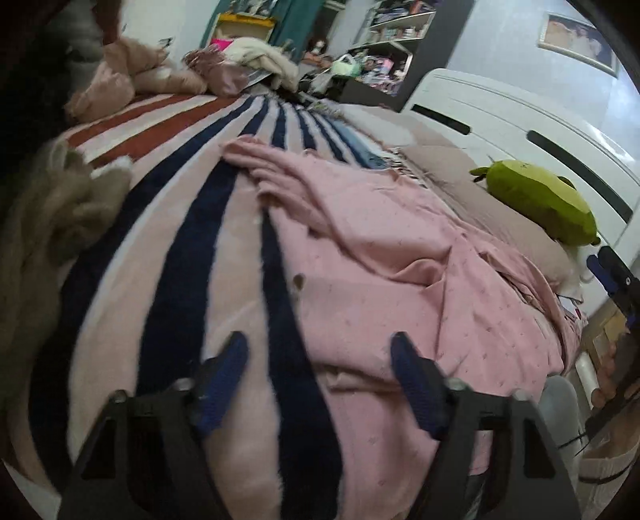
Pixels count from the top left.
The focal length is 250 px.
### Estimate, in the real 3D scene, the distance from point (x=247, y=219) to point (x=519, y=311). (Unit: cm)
Roughly 35.5 cm

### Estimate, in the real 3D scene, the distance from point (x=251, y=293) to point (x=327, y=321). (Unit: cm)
Roughly 4.9 cm

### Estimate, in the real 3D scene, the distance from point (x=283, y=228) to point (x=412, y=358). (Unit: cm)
Roughly 14.0 cm

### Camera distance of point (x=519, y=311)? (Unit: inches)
Roughly 9.8 in

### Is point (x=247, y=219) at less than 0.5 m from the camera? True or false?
True

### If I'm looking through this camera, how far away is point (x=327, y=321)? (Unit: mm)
Roughly 146 mm

